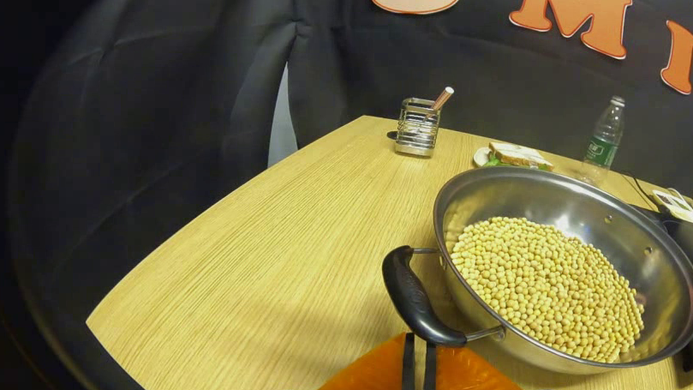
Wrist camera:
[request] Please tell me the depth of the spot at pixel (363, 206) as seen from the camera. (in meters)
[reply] Around 0.318 m.
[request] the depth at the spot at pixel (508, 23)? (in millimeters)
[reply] Around 485 mm.
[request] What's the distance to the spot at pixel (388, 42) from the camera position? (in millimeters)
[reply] Around 671 mm.
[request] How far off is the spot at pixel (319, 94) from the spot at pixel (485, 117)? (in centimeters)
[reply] Around 52.0 cm.
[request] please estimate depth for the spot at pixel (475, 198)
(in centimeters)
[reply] Around 25.8 cm.
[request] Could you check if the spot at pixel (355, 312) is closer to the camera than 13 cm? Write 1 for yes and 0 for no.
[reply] 0
